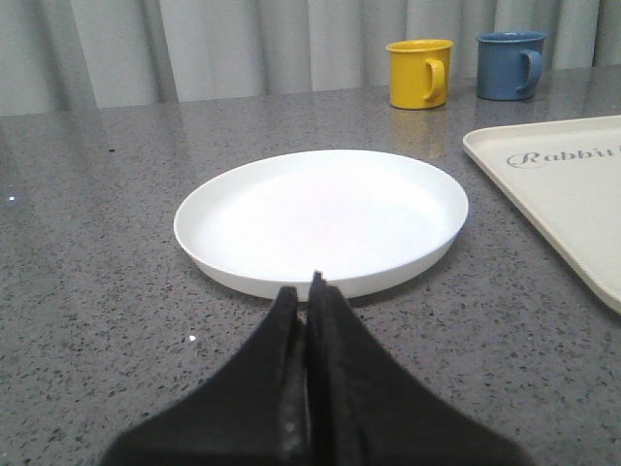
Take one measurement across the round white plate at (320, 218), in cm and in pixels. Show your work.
Actual size ≈ 17.0 cm
Edge pixels: (174, 231), (466, 219)
Size in the image = √((466 − 174)² + (231 − 219)²) = 292 px
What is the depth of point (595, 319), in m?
0.21
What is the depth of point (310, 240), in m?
0.30
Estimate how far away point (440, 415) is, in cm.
6.6
